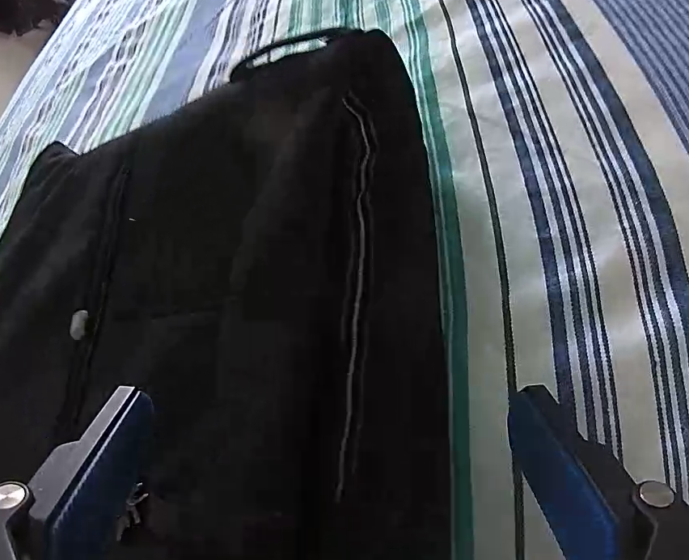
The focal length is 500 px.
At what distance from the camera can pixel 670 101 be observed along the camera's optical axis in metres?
0.145

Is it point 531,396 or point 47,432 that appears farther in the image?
point 47,432

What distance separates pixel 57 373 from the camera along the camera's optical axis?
0.167 meters

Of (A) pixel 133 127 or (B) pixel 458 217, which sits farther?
(A) pixel 133 127

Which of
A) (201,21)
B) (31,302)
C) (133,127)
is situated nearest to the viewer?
(31,302)

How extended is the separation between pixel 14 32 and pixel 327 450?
2.897m

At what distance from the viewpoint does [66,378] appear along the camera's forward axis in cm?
16.2

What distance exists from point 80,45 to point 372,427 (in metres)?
0.836

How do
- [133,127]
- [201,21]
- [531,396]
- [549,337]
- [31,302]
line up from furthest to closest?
[201,21] → [133,127] → [31,302] → [549,337] → [531,396]

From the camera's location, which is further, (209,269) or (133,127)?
(133,127)

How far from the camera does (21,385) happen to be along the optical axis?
179 millimetres

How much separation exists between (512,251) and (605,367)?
0.162 ft

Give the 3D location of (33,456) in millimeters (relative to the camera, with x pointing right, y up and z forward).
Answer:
(-122, -72, 161)

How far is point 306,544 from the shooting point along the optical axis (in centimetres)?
11.0

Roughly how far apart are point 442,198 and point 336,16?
190 mm

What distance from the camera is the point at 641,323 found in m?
0.123

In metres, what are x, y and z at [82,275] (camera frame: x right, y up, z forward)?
(-0.102, 0.001, 0.175)

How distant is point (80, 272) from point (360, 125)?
122 mm

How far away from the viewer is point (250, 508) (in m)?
0.108

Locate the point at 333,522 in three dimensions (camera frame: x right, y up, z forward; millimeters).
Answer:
(-2, -59, 112)

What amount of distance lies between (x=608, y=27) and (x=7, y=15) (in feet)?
8.977

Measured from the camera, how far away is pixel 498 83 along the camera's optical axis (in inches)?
7.52

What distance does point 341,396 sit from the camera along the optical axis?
12.1 cm
